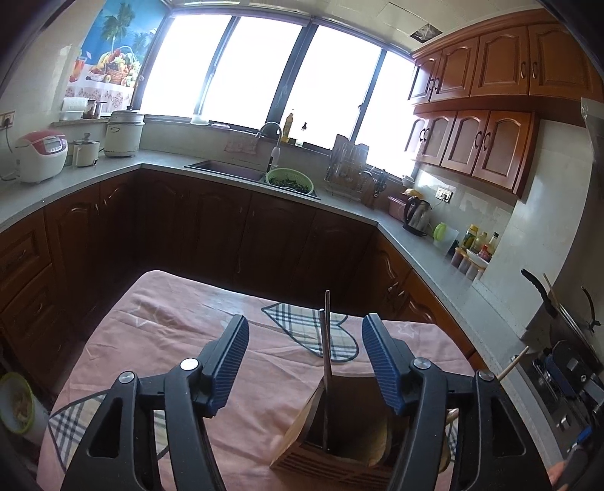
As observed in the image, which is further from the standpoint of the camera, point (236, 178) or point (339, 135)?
point (339, 135)

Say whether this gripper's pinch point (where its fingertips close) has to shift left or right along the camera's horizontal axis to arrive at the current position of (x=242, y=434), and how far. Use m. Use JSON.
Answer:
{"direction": "left", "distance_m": 0.074}

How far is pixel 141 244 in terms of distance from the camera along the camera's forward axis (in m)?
1.203

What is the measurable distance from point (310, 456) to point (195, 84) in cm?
215.3

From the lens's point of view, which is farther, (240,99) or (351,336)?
(240,99)

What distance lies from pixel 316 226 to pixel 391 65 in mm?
1669

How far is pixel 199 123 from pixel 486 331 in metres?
2.017

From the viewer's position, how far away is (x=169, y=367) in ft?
0.861

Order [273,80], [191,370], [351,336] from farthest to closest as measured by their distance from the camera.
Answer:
1. [273,80]
2. [351,336]
3. [191,370]

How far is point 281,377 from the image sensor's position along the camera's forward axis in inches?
12.49

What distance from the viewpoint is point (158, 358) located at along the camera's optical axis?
0.266m

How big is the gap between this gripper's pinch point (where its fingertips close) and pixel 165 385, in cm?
8.4

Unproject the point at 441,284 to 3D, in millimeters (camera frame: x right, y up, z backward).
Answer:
(499, -91, -742)

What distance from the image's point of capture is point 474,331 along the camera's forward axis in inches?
19.92

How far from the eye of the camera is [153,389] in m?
0.060

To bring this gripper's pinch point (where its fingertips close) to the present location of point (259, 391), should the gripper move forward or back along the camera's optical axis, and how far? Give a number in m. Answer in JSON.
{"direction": "forward", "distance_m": 0.154}

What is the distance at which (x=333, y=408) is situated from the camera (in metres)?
0.167

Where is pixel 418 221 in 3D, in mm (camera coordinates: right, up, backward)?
(760, 247, -1411)

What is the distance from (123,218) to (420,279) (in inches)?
58.81

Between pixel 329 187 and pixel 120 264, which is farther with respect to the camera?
pixel 329 187

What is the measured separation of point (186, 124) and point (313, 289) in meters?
1.531

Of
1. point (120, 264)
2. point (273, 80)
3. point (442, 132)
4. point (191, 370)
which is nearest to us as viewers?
point (191, 370)

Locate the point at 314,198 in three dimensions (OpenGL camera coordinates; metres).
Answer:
(0.058, 0.335, -1.276)

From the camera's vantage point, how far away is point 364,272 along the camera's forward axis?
131.8 centimetres

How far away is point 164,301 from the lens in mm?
363

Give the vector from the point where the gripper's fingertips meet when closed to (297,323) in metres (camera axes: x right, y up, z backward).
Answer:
(-0.012, -0.088, -0.307)

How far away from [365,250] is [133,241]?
4.730 feet
